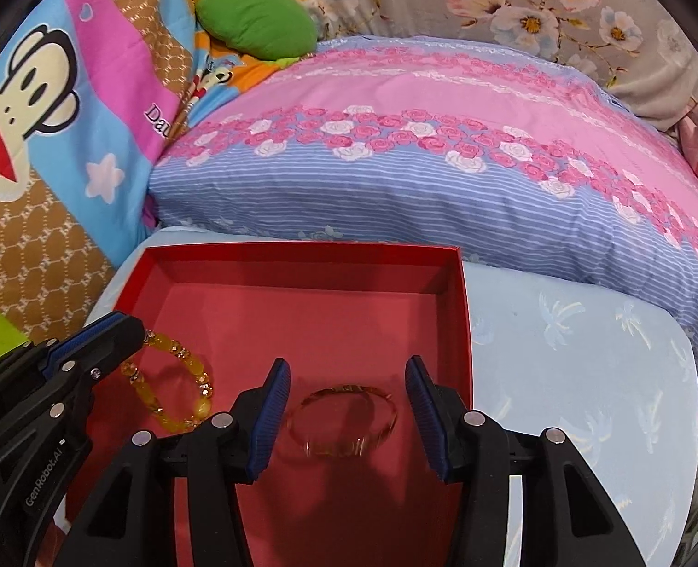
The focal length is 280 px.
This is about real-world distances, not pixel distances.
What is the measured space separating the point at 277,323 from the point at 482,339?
0.140 metres

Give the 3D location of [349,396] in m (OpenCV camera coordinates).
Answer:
(0.000, 0.067, 0.160)

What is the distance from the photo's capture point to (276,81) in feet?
1.463

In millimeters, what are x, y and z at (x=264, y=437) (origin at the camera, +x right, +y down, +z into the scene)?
(-26, 48, 76)

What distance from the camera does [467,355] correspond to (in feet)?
0.393

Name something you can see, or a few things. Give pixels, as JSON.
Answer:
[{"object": "green cushion", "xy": [254, 21]}, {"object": "thin gold bangle", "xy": [342, 420]}]

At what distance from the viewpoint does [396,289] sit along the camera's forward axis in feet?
0.634

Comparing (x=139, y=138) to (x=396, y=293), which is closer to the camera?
(x=396, y=293)

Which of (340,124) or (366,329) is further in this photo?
(340,124)

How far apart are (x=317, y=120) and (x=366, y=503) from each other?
366mm

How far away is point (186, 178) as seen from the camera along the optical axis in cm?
28.0

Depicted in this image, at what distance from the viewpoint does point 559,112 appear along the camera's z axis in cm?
32.0

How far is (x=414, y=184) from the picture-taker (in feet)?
0.727

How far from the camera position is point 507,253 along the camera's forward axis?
0.219 m

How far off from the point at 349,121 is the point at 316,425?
303 millimetres

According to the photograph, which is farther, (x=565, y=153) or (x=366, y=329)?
(x=565, y=153)

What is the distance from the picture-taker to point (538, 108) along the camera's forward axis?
320mm

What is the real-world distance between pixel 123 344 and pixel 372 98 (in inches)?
15.24
